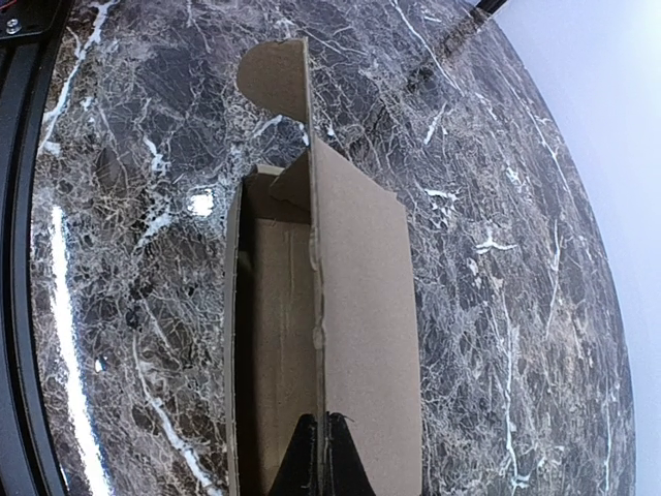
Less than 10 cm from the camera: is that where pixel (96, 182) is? No.
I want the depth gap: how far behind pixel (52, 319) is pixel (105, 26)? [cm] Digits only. 6.2
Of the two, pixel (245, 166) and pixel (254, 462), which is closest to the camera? pixel (254, 462)
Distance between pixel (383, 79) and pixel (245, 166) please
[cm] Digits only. 18.7
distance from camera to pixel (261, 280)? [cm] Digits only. 20.4
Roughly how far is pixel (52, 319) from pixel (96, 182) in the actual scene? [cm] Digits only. 8.7
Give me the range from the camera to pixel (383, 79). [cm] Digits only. 32.5
